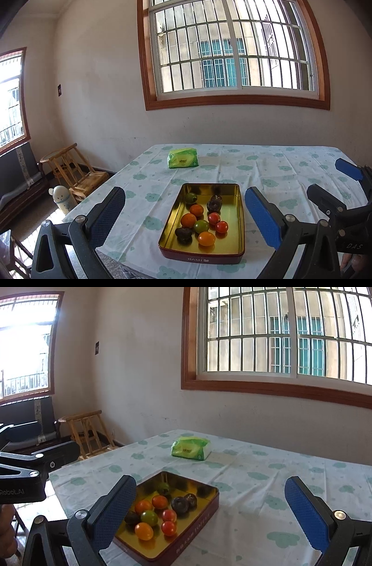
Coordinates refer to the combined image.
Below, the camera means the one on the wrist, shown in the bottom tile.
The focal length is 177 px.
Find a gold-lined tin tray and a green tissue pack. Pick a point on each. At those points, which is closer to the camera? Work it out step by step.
Gold-lined tin tray: pixel (206, 506), depth ≈ 32.8 cm
Green tissue pack: pixel (191, 448), depth ≈ 64.1 cm
Compare the depths: 32.8 < 64.1
Closer: gold-lined tin tray
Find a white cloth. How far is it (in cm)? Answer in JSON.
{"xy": [267, 517], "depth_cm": 34.5}
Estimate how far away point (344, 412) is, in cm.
70.6
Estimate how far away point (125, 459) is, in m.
0.614
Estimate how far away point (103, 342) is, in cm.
193.9
